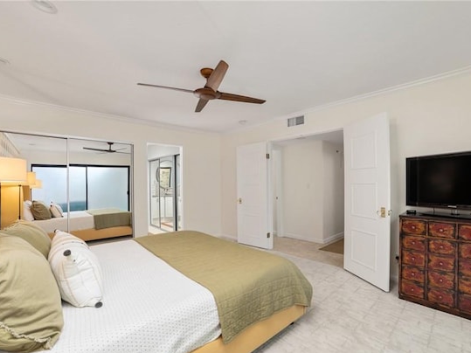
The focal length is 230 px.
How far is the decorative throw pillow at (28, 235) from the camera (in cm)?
167.1
